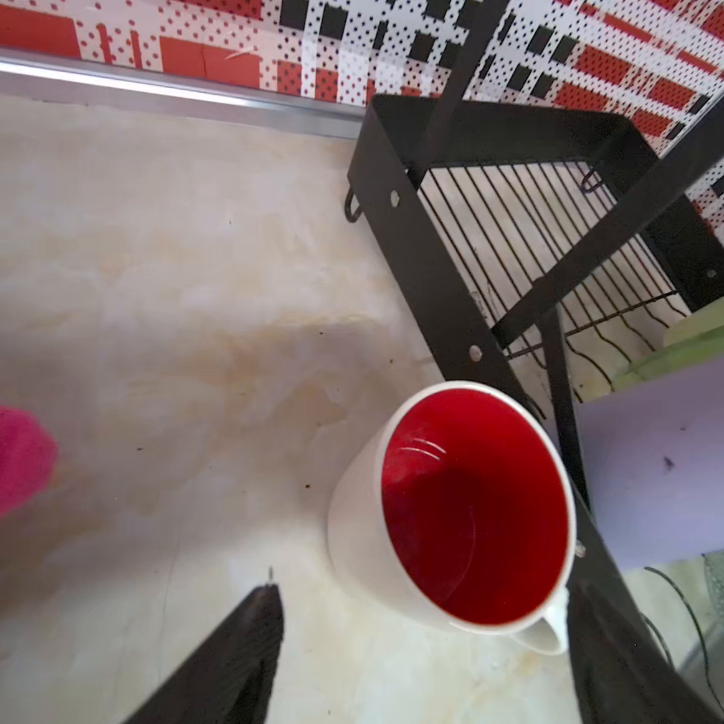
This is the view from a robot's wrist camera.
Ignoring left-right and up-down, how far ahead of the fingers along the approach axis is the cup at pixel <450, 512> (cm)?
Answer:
Looks like 10.4 cm.
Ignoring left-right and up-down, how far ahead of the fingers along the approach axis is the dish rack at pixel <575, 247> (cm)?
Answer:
Looks like 9.8 cm.
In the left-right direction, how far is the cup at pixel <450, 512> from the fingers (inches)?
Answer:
Best guess: 0.6 in right.
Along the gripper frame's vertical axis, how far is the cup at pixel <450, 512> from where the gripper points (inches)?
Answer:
It's 2.9 in down in the gripper's frame.
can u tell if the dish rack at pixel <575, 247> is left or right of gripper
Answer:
Right, as far as I can tell.
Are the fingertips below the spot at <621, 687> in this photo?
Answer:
No.
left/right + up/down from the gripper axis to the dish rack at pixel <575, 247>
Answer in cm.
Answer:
Shift 5.8 cm right and 5.5 cm up.
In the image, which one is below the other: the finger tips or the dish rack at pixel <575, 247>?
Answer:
The finger tips appear below the dish rack at pixel <575, 247> in the image.
